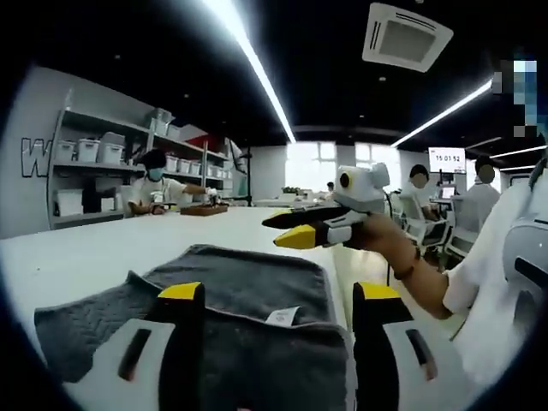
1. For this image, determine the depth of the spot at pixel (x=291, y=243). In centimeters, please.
20.1 centimeters
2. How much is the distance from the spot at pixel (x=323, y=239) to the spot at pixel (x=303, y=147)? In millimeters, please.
4967 millimeters
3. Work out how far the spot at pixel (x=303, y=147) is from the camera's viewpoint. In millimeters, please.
4833 millimeters
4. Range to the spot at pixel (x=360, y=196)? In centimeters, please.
23.3 centimeters
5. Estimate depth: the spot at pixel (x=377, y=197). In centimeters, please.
23.2 centimeters
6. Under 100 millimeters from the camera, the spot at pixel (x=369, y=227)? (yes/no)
No
